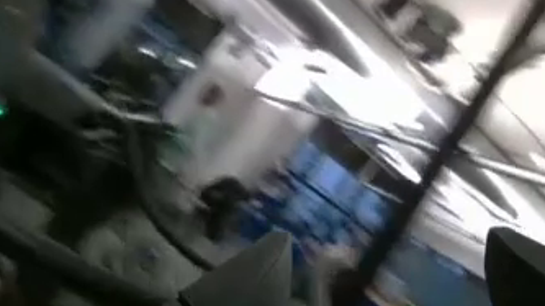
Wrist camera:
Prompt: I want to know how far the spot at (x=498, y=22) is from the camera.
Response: Approximately 351.0 cm

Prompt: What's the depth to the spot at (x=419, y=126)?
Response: Approximately 489.2 cm

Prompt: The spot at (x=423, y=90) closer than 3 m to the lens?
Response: No

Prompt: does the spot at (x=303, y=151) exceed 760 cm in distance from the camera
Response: No

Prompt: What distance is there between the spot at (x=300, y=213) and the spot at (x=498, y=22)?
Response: Approximately 251.6 cm

